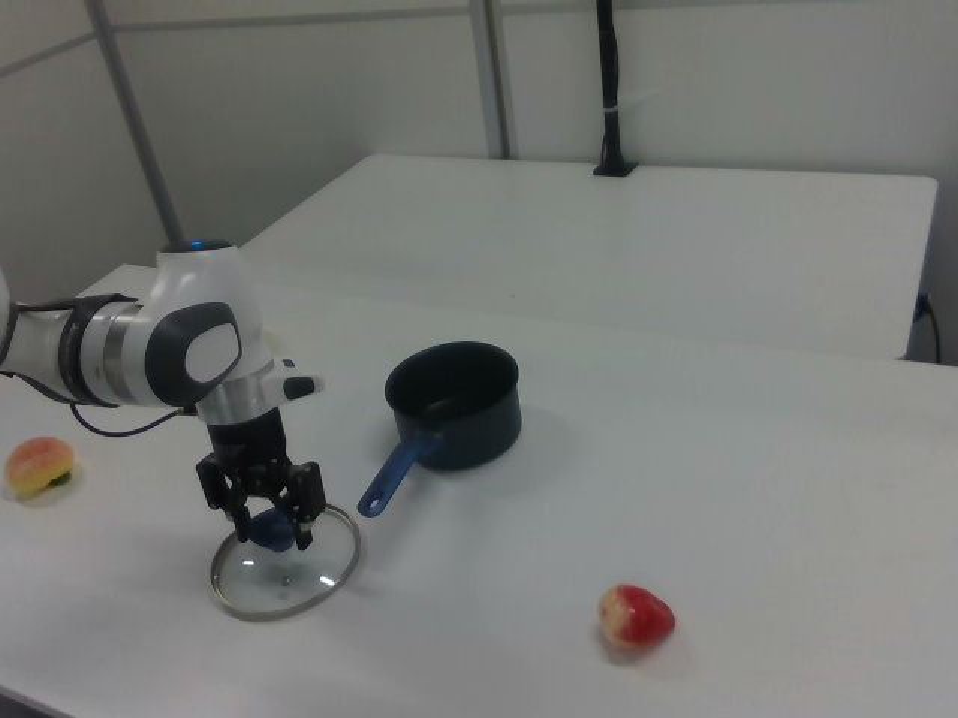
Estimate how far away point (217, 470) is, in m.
0.994
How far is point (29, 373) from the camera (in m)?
0.802
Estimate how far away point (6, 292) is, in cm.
63.1
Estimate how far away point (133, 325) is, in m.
0.789
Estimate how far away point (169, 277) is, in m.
0.826
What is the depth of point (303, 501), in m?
0.956
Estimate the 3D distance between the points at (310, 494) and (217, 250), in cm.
27.3
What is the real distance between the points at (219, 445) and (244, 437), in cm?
3.1
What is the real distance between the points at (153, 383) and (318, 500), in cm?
25.6
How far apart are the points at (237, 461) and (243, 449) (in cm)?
1.6
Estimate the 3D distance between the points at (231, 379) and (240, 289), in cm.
8.9
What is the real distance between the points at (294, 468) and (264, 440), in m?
0.047
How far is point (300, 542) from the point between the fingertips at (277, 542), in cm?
4.3
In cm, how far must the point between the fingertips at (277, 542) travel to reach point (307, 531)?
5.5
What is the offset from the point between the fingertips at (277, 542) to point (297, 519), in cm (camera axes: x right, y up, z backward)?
3.1, 3.3, 4.6
